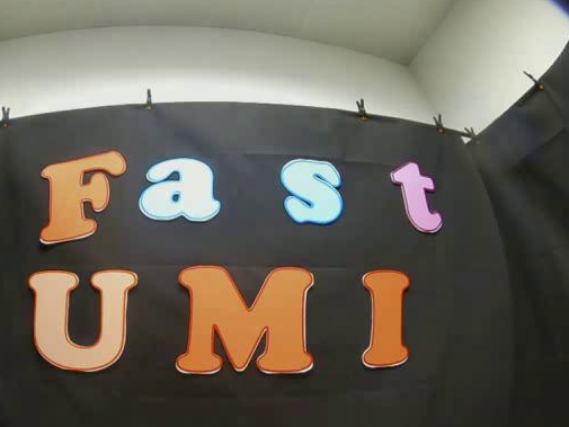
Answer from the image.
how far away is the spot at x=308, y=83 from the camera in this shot 236.7 cm.
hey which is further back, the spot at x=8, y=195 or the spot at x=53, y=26 The spot at x=53, y=26.
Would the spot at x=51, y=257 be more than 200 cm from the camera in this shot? No.
